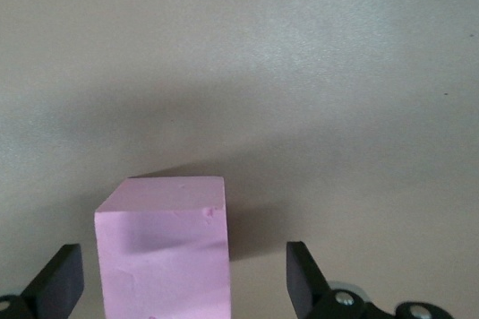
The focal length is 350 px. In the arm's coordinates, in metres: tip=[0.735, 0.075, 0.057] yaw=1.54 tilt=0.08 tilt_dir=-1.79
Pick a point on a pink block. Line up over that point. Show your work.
Pink block: at (163, 262)
Spot straight below the gripper: (185, 244)
Gap right in the image ~ -0.011 m
Gap up in the image ~ -0.009 m
Image right, in the arm's axes = (cos(yaw), sin(yaw)) = (cos(1.54), sin(1.54)) = (0.031, 1.000)
Image up, in the arm's axes = (-sin(yaw), cos(yaw)) = (-1.000, 0.031)
Move = gap right * image right + gap up * image up = -0.011 * (0.031, 1.000) + (-0.009) * (-1.000, 0.031) = (0.009, -0.011) m
New position = tip + move = (0.735, 0.075) + (0.009, -0.011) = (0.744, 0.064) m
Distance to move = sqrt(0.009**2 + (-0.011)**2) = 0.014 m
Lined up already (within 0.02 m)? 0.014 < 0.02, so yes
